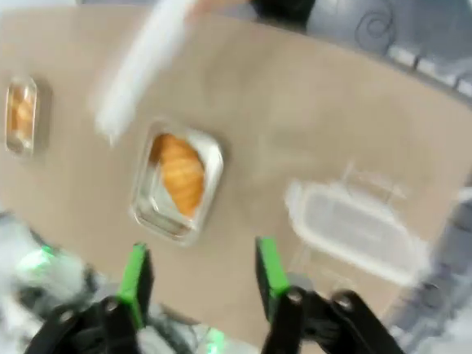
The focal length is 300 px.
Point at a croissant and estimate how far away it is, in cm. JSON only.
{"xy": [181, 165], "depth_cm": 47.8}
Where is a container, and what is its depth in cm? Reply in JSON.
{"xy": [154, 209], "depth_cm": 56.1}
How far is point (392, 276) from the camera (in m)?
0.29
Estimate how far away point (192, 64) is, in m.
0.47
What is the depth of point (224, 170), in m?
0.49
